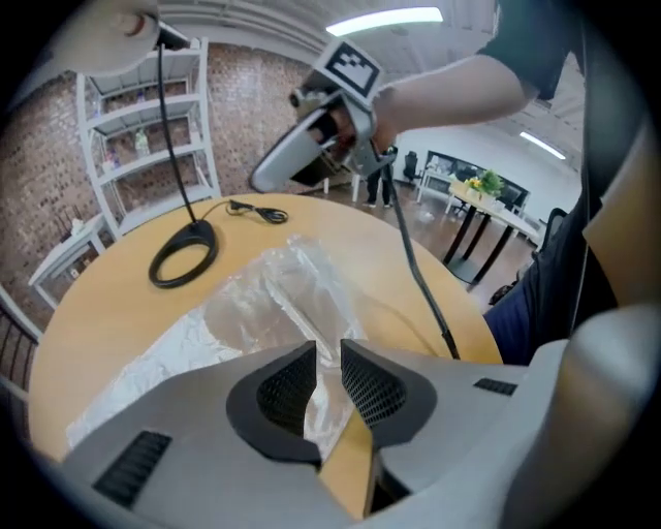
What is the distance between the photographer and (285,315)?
178 mm

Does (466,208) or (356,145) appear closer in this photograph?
(356,145)

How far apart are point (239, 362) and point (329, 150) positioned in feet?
0.752

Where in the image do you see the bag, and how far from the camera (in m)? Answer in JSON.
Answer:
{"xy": [280, 301], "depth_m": 0.190}

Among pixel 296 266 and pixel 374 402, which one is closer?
pixel 374 402

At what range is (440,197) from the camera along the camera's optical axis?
11.612 feet

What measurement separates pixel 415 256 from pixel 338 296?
184mm

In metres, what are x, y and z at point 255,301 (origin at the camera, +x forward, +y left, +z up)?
(0.188, 0.094, -0.052)

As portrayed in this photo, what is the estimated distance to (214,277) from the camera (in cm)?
21.5

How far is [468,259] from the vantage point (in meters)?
1.513

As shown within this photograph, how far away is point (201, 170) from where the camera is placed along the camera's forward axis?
4.252 ft

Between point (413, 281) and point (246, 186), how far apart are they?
2324mm

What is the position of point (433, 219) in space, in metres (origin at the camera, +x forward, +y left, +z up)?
(2.441, -1.886, 0.747)

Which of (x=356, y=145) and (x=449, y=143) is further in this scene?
(x=449, y=143)

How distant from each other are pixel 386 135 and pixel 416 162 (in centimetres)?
488.1

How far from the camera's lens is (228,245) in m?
0.278

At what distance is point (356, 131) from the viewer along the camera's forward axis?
0.127 metres

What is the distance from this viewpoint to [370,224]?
0.369m
